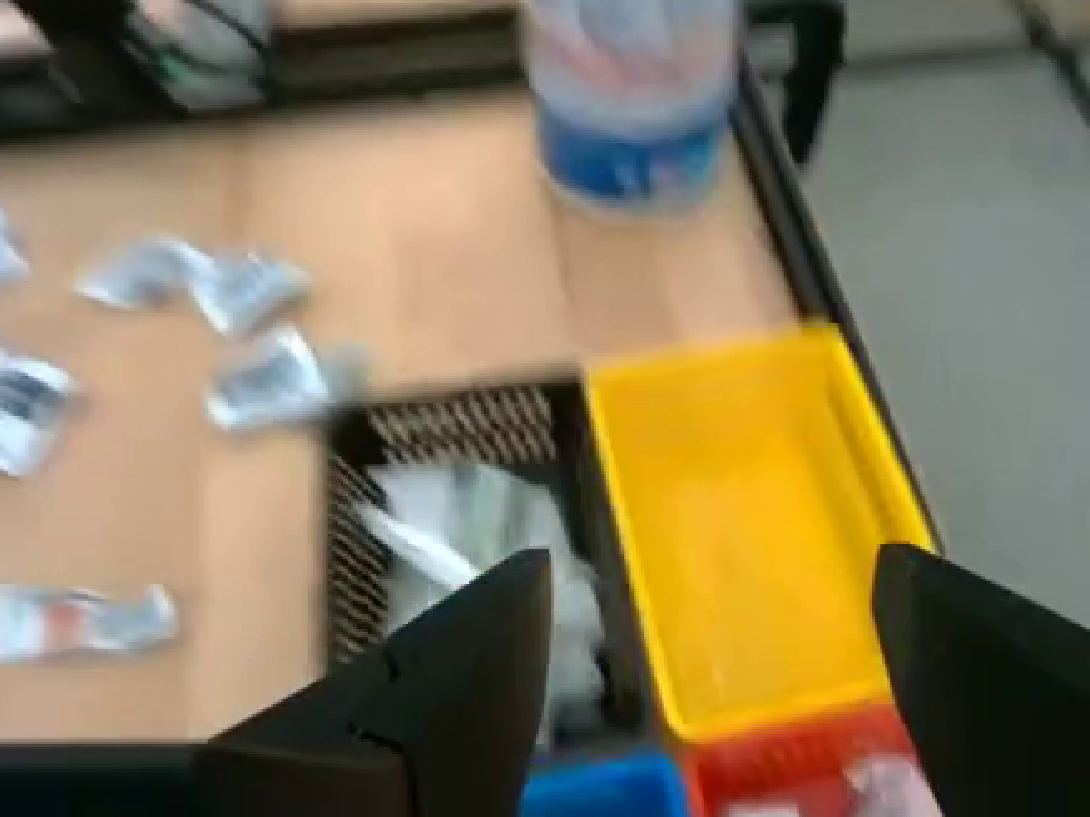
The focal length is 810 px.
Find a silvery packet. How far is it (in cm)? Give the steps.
Pixel: (281, 384)
Endpoints: (211, 387), (362, 363)
Span in pixels = sqrt((362 - 211)^2 + (387 - 363)^2) = 153 px
Actual span ≈ 7.4 cm
Depth = focal length * actual span / span in pixels = 810 * 7.4 / 153 = 39.2 cm
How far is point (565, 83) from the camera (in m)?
0.392
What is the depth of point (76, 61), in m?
0.462
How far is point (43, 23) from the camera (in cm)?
44.5
